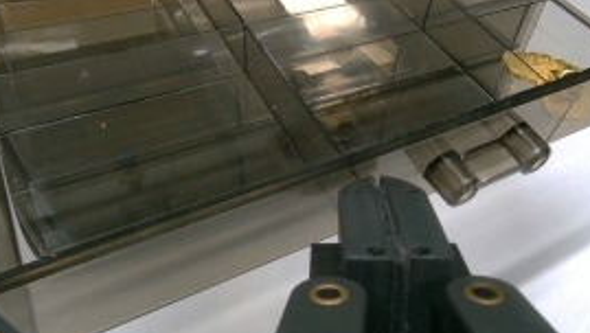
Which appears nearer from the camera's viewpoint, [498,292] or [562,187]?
[498,292]

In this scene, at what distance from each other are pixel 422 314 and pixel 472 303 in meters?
0.01

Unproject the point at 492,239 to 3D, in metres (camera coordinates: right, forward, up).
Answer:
(0.086, 0.200, -0.032)

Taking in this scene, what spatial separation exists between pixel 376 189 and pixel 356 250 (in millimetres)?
27

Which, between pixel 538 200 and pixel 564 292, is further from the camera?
pixel 538 200

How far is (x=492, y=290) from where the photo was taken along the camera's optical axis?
7.0cm

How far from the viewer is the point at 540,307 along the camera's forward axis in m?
0.18

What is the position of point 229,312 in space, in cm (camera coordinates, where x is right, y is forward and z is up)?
(-2.4, 17.4, -5.4)

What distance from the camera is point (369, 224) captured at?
0.291 ft

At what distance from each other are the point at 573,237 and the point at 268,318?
0.14 metres

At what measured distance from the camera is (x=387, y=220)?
91 millimetres

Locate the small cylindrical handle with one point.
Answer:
[481, 161]

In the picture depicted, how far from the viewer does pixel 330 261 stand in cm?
8.6

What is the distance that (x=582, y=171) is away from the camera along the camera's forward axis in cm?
23.0

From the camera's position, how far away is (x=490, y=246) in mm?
197

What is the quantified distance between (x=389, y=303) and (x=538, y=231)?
0.513 ft

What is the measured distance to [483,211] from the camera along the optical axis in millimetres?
211
